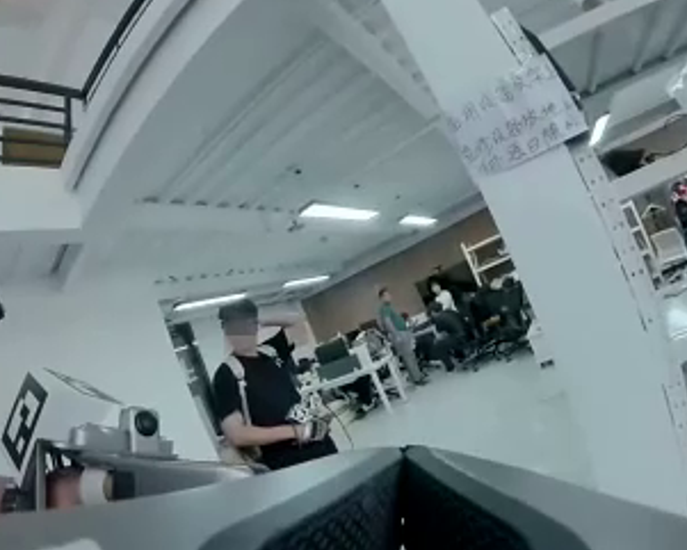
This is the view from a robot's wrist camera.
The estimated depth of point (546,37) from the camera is 69.4 cm.
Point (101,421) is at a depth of 21.0 cm.
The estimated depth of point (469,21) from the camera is 72.0 cm.
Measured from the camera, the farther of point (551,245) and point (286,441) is point (286,441).
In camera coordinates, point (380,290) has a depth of 500.9 cm.
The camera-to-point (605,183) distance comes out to 66.4 cm.
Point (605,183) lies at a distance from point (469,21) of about 53.7 cm.
